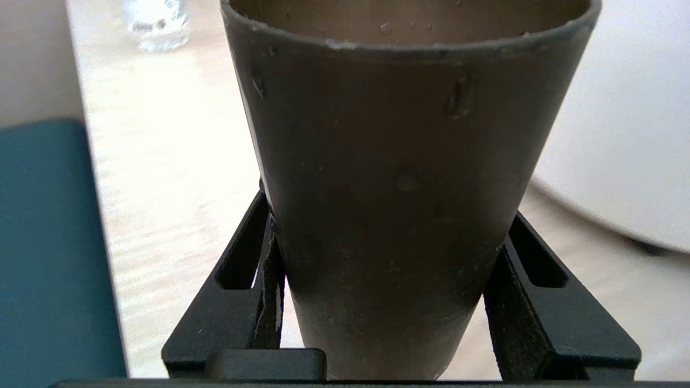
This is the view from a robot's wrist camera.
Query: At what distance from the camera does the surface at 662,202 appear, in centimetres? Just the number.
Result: 20.9
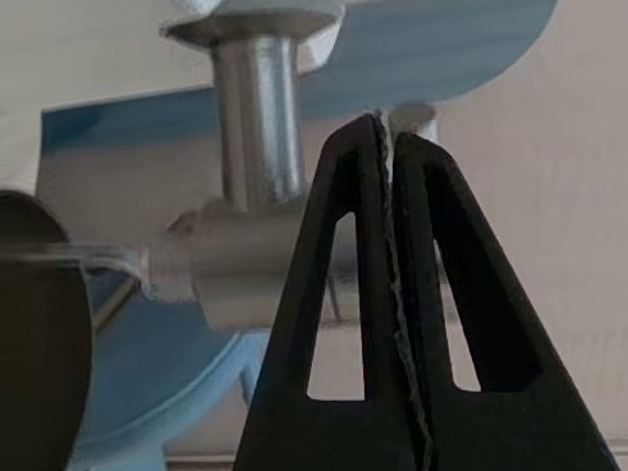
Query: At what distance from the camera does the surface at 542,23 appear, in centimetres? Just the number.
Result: 100.4
